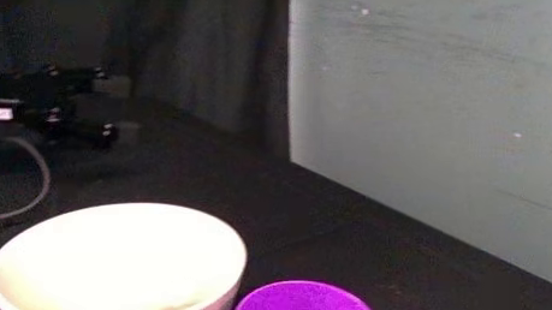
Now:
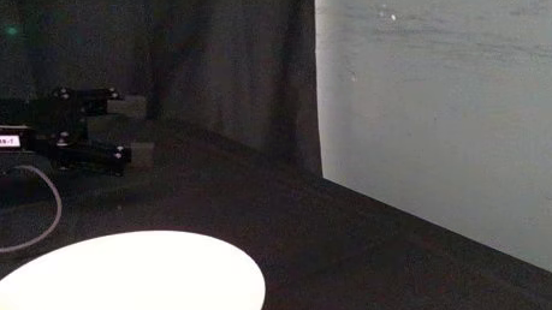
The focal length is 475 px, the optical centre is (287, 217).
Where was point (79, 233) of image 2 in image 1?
[63, 203]
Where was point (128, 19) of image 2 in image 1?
out of view
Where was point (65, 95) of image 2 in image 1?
[53, 72]
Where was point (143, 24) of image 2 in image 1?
[121, 1]
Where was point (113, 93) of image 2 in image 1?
[99, 72]
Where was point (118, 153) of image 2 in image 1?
[106, 130]
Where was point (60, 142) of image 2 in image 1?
[51, 117]
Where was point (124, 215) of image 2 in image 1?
[104, 189]
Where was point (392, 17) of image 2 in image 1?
[364, 11]
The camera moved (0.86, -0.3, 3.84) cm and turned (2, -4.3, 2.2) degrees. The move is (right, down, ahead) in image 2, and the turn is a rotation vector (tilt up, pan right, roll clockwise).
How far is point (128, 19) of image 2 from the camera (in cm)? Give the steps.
In image 1: out of view, so can't triangulate
Estimated depth: about 79.5 cm
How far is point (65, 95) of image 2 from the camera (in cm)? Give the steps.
In image 1: (53, 72)
Lens distortion: small
With the camera's turn undone = (53, 72) rotated by (-2, 4.3, -2.2) degrees = (93, 102)
Shift in x = 93 - 65 = 28 px
Pixels from centre = 93 - 287 = -194 px
Depth = (focal length * move right - pixels from centre * move ahead) / shift = (475 * 0.86 - (-194) * 3.84) / 28 = (408.5 - (-744.96)) / 28 = 1153.46 / 28 = 41.2 cm
